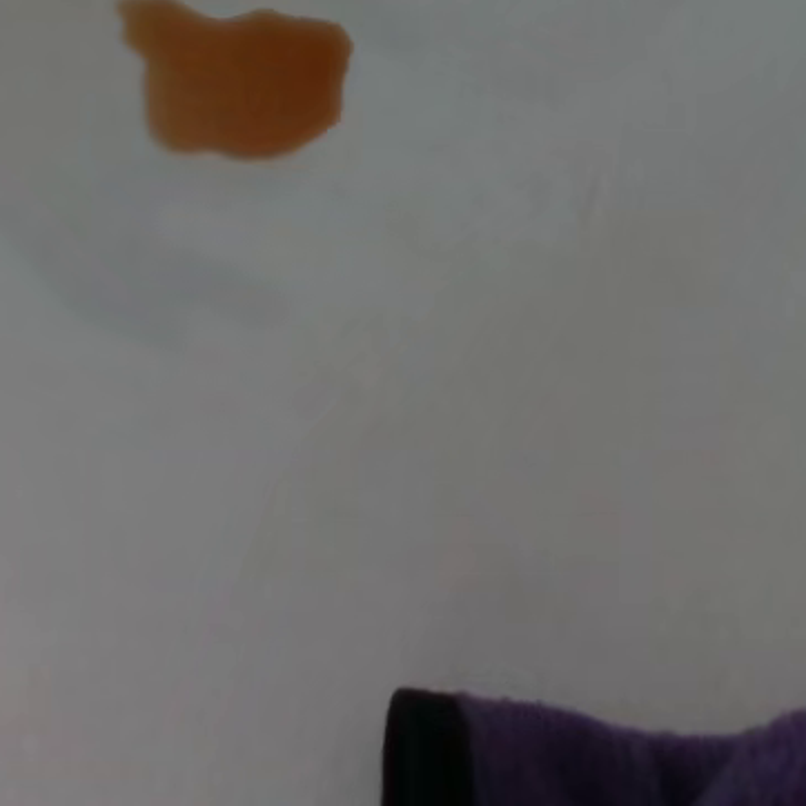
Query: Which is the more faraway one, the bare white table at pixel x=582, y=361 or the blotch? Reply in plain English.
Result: The blotch sits farther back.
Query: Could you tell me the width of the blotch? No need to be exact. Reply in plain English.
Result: Looks like 0.04 m.
